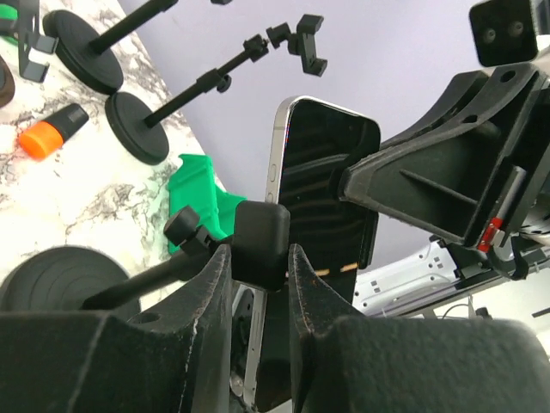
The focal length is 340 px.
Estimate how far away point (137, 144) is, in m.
0.450
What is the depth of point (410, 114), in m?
0.675
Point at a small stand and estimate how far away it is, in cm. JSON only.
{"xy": [136, 126], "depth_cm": 46.2}
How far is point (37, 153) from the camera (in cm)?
30.1
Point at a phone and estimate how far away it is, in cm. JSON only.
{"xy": [321, 138], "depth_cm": 15.9}
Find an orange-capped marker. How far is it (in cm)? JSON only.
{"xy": [46, 135], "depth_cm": 30.9}
